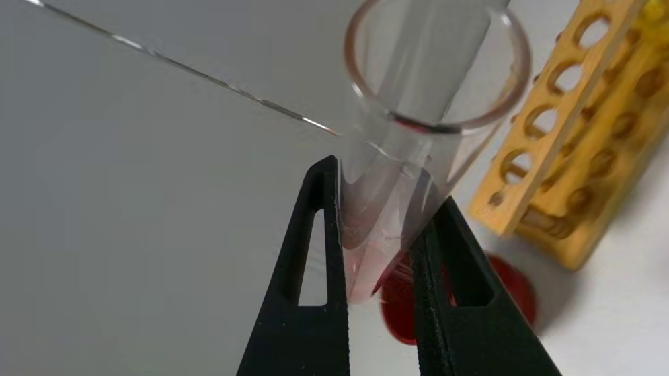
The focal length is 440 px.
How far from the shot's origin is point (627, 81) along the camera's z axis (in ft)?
0.986

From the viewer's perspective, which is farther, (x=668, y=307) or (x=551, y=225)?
(x=551, y=225)

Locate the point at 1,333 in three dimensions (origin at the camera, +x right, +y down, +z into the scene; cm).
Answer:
(-32.3, 14.1, 41.4)

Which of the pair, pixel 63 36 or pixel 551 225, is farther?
pixel 63 36

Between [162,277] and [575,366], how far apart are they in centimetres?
37.2

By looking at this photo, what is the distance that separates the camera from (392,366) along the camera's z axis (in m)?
0.434

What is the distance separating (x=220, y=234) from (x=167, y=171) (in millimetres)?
85

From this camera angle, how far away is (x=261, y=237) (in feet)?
1.519

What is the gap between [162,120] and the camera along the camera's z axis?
389 millimetres

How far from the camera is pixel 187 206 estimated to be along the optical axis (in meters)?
0.424

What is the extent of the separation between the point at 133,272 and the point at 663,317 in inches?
17.07

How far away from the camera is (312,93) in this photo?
42.4 centimetres

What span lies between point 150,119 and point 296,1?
0.168 meters

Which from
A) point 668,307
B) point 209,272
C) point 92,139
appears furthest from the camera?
point 209,272

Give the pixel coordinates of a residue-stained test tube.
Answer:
[417,124]

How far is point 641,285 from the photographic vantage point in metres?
0.266

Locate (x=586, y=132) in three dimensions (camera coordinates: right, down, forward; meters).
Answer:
(0.183, -0.040, 0.313)

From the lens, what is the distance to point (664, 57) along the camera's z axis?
28.5 centimetres
